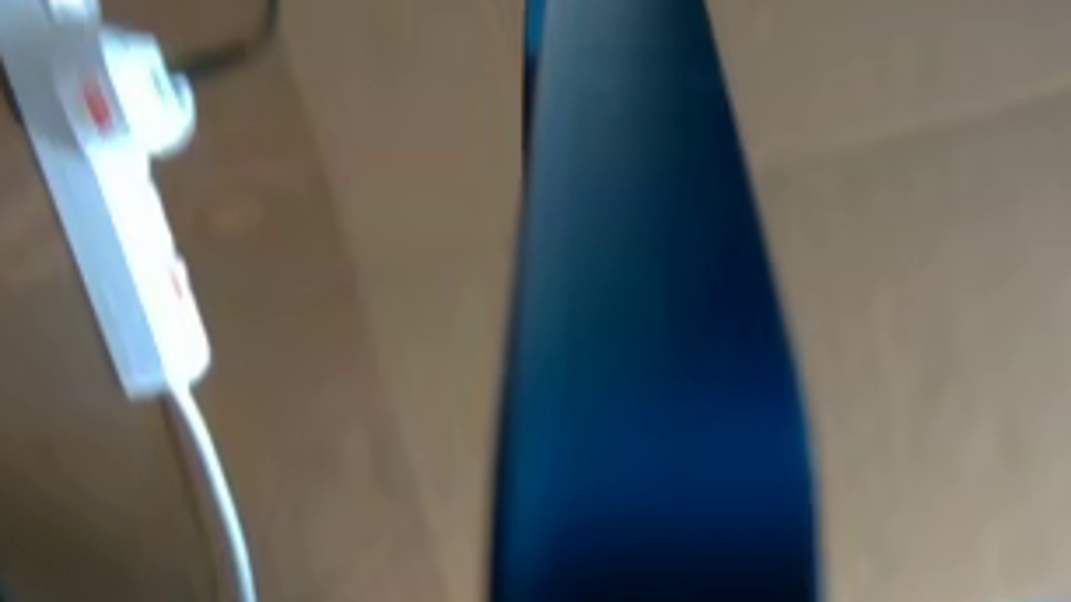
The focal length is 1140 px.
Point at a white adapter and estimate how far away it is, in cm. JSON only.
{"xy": [103, 99], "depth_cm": 46.5}
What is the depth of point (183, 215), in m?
0.630
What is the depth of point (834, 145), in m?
0.879
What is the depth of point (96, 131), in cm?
47.1
